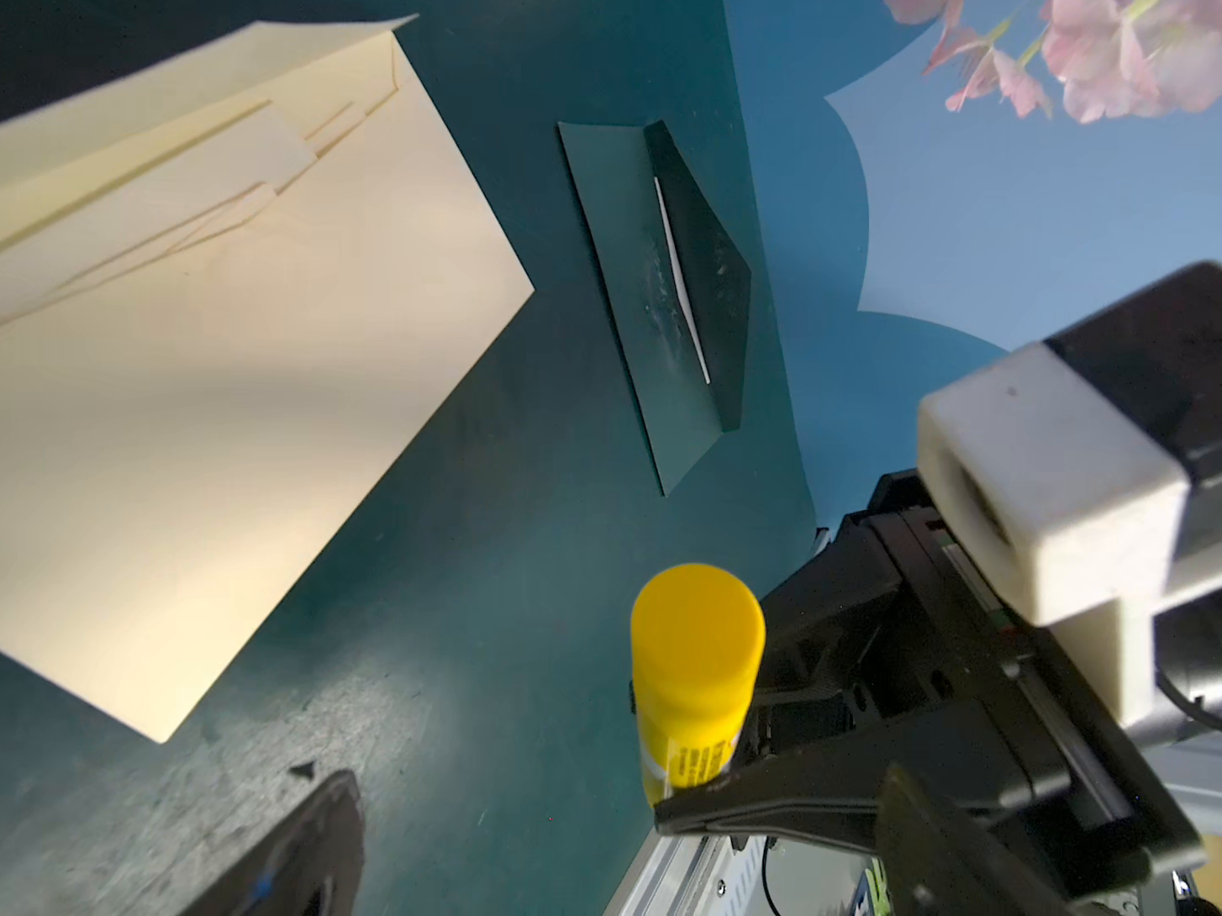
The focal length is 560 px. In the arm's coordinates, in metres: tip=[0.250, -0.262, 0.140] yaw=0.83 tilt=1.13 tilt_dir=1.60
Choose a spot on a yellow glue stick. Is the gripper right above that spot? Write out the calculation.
Yellow glue stick: pixel (697, 613)
Where the gripper would land: (255, 692)
Gap right in the picture: about 0.010 m
Gap up in the picture: about 0.024 m
Picture right, in the arm's axes = (cos(yaw), sin(yaw)) = (cos(0.83), sin(0.83)) = (0.675, 0.738)
Picture up, in the arm's axes = (-sin(yaw), cos(yaw)) = (-0.738, 0.675)
Move = gap right * picture right + gap up * picture up = 0.010 * (0.675, 0.738) + 0.024 * (-0.738, 0.675) = (-0.011, 0.024) m
New position = tip + move = (0.250, -0.262) + (-0.011, 0.024) = (0.239, -0.238) m
Distance to move = sqrt((-0.011)^2 + 0.024^2) = 0.026 m
Lined up (within 0.02 m)? 0.026 >= 0.02, so no
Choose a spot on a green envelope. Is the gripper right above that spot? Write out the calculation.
Green envelope: pixel (636, 186)
Where the gripper would land: (255, 692)
Gap right in the picture: about 0.197 m
Gap up in the picture: about 0.271 m
Picture right, in the arm's axes = (cos(yaw), sin(yaw)) = (cos(0.83), sin(0.83)) = (0.675, 0.738)
Picture up, in the arm's axes = (-sin(yaw), cos(yaw)) = (-0.738, 0.675)
Move = gap right * picture right + gap up * picture up = 0.197 * (0.675, 0.738) + 0.271 * (-0.738, 0.675) = (-0.067, 0.328) m
New position = tip + move = (0.250, -0.262) + (-0.067, 0.328) = (0.183, 0.066) m
Distance to move = sqrt((-0.067)^2 + 0.328^2) = 0.335 m
Lined up (within 0.02 m)? 0.335 >= 0.02, so no
